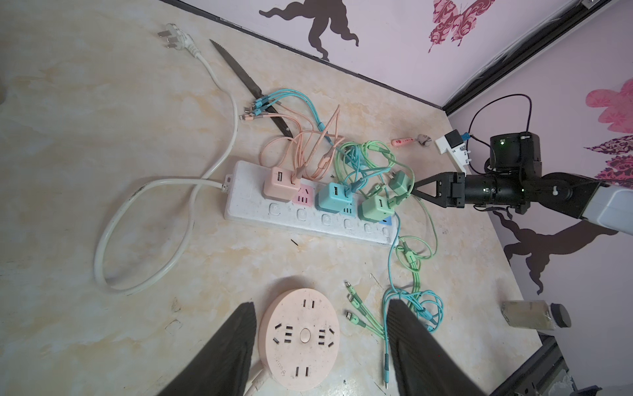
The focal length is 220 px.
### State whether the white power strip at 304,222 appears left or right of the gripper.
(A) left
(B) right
(A) left

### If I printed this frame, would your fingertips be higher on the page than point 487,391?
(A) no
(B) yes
(B) yes

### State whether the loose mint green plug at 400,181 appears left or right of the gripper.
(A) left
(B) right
(B) right

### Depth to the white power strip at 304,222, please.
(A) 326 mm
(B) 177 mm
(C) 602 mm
(A) 326 mm

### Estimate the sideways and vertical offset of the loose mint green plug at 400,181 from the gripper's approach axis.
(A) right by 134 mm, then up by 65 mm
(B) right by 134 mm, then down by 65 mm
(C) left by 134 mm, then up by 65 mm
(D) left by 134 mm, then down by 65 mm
(B) right by 134 mm, then down by 65 mm

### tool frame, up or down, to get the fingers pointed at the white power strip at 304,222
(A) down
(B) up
(A) down

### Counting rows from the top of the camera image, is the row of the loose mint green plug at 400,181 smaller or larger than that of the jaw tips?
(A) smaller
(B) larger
(A) smaller

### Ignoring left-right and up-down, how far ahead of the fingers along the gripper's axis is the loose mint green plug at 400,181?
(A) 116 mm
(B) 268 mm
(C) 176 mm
(B) 268 mm

